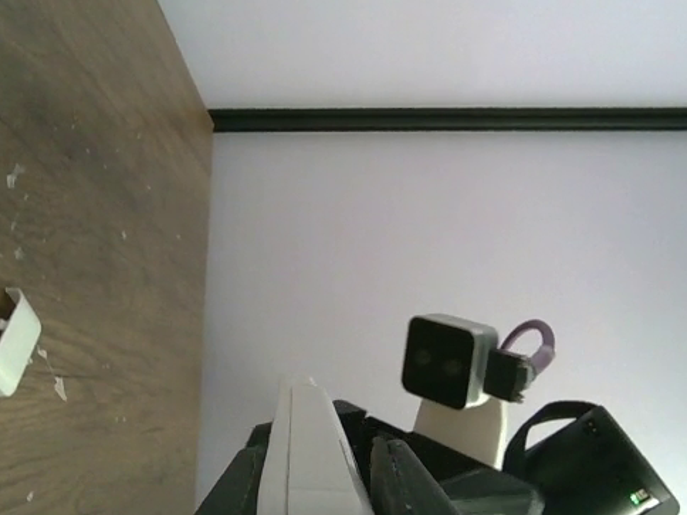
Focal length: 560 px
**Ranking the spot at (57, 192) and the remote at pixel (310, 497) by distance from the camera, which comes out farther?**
the spot at (57, 192)

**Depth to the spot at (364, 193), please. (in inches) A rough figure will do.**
35 in

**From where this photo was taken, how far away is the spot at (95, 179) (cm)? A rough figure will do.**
44 cm

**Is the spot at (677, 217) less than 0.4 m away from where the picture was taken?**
no

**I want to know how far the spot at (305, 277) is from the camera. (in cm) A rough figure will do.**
86 cm

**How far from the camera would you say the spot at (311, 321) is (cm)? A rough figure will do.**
85 cm

